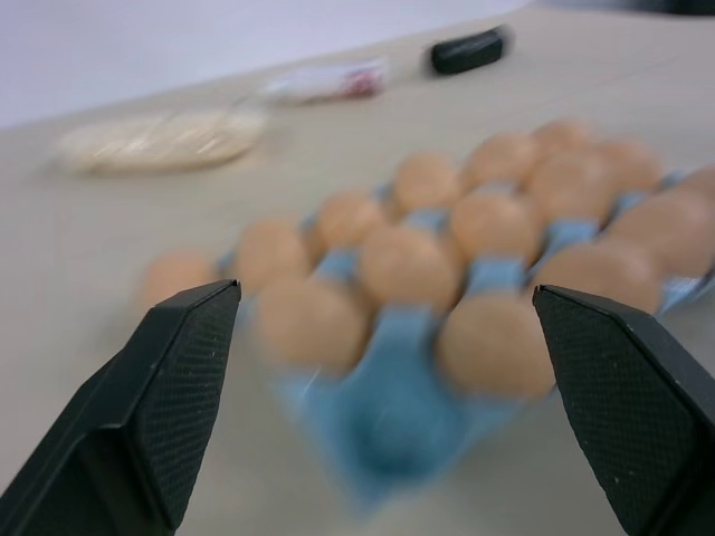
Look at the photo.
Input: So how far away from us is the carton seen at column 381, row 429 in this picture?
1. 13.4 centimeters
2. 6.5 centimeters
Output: 1
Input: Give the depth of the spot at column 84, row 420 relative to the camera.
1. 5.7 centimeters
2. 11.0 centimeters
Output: 1
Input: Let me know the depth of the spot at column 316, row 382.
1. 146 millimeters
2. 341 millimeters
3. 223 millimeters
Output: 1
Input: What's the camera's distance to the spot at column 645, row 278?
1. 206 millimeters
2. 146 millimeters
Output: 2
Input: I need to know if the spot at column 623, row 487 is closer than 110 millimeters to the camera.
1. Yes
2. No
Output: 1
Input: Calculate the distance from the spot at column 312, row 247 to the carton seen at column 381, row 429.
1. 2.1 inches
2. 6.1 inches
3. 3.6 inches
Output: 3
